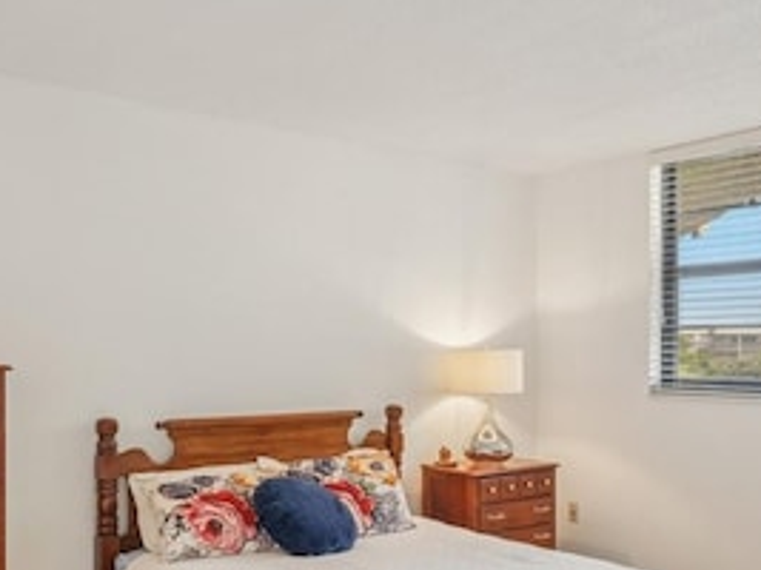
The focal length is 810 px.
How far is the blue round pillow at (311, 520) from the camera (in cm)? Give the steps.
Edge pixels: (254, 513), (355, 514)
Physical span ≈ 37.6 cm
Span in pixels = √((355 − 254)² + (514 − 513)²) = 101 px
Distance from the camera = focal length × physical span ÷ span in pixels = 810 × 37.6 ÷ 101 = 301.5 cm
